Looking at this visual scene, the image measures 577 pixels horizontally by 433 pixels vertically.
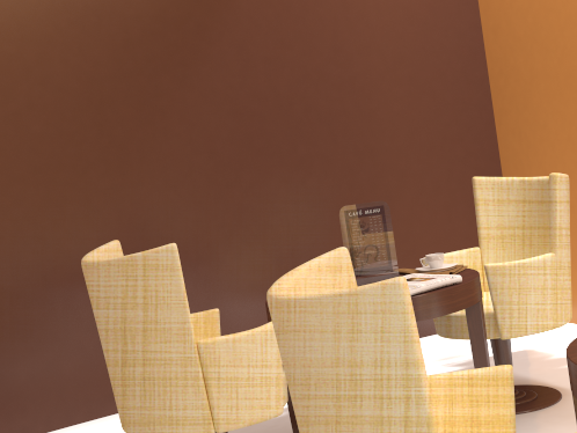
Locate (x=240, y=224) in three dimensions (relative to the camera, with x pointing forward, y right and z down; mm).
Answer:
(5494, -255, 39)

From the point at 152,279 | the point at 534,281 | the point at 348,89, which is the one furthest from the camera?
the point at 348,89

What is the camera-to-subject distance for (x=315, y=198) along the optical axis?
18.6ft

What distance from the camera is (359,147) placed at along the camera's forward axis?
19.0 ft

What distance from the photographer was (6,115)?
4.92 m

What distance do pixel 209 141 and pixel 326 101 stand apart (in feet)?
2.40

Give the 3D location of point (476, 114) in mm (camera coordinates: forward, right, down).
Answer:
(6062, 1122, -610)

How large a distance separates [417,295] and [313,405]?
1.80m

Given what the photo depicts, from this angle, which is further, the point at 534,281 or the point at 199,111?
the point at 199,111

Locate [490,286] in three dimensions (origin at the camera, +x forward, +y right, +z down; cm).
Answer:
(433, 85, 30)

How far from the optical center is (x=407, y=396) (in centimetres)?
184

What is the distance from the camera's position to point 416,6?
5.91 meters

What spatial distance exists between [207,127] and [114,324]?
79.3 inches

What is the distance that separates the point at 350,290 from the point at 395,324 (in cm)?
10

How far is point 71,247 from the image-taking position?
200 inches

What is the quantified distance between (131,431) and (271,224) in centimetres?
207

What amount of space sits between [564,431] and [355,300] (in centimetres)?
260

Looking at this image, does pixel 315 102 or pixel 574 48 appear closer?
pixel 574 48

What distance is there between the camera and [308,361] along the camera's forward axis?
198 cm

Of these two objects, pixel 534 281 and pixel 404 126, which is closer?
pixel 534 281

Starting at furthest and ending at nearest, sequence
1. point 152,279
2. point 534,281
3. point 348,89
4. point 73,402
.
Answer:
point 348,89, point 73,402, point 534,281, point 152,279

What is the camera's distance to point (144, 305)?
11.4 feet

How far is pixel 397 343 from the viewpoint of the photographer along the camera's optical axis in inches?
71.7
